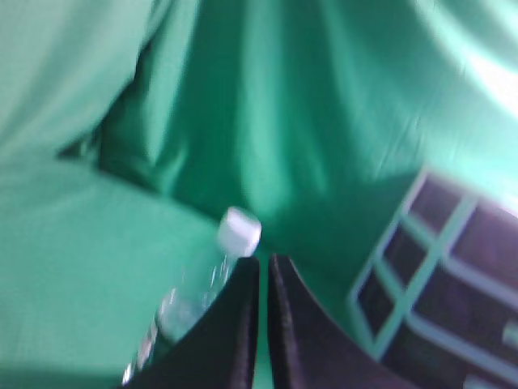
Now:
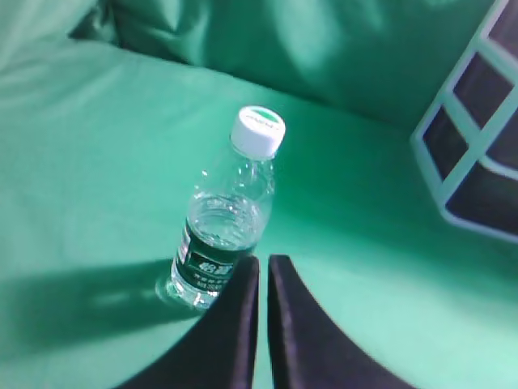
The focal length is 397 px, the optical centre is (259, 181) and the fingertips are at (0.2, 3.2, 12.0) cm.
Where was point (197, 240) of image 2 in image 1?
[163, 337]
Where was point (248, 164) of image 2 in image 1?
[223, 263]
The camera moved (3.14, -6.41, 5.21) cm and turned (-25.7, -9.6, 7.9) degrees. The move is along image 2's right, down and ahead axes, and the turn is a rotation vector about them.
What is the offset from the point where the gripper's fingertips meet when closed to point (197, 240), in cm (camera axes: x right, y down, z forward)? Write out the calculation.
Same point in image 1: (163, 337)
Lens distortion: small
Corrected for the turn = (163, 337) rotated by (25.7, 9.6, -7.9) degrees = (245, 156)
Shift in y = 156 - 240 = -84 px
Pixels from centre = 156 - 181 = -25 px
Depth = (focal length * move down - pixels from centre * move ahead) / shift = (397 * (-6.41) - (-25) * 5.21) / (-84) = (-2544.77 - (-130.25)) / (-84) = -2414.52 / (-84) = 28.7 cm
Right of the camera = (x - centre x) * depth / focal length = (197 - 259) * 28.7 / 397 = -4.5 cm
Down from the camera = (y - centre y) * depth / focal length = (240 - 181) * 28.7 / 397 = 4.3 cm
Offset = (right, down, depth) - fingertips = (-4.5, 4.3, 28.7) - (0.2, 3.2, 12.0) = (-4.7, 1.1, 16.7) cm
Between the fingers? no
